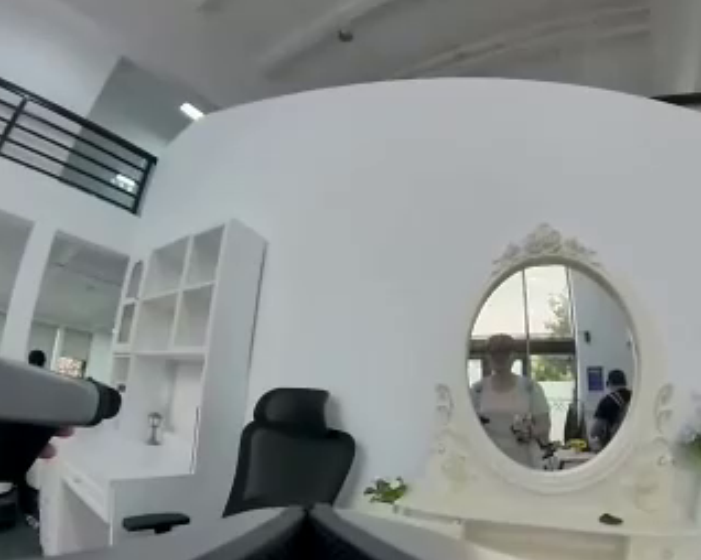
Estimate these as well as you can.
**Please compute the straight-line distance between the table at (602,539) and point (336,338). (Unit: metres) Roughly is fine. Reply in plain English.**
Around 1.1 metres, point to point.

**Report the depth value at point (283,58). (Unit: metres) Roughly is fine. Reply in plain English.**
The camera is 4.6 metres from point (283,58).

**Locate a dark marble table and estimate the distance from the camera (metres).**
I can't answer that: there isn't a dark marble table in the photo.

